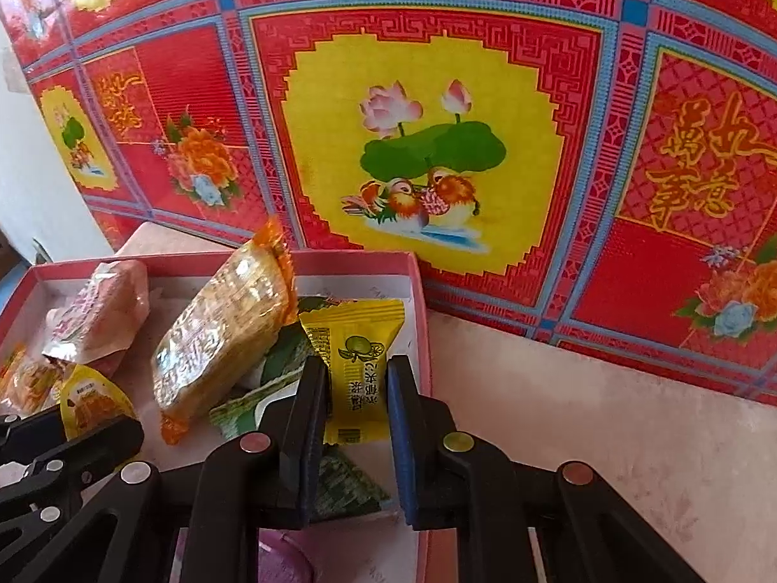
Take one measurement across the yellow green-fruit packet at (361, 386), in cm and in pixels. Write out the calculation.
Actual size ≈ 4.5 cm
Opposite edges: (349, 302), (370, 440)
Size in the image = √((370 − 349)² + (440 − 302)²) = 140 px
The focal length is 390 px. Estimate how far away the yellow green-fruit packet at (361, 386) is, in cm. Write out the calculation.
Distance from the camera = focal length × actual size / size in the image = 390 × 4.5 / 140 = 12.5 cm
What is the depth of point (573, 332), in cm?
17.2
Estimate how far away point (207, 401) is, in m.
0.15
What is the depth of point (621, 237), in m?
0.13
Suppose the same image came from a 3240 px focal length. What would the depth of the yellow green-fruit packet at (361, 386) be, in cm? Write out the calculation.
Distance from the camera = focal length × actual size / size in the image = 3240 × 4.5 / 140 = 104.1 cm
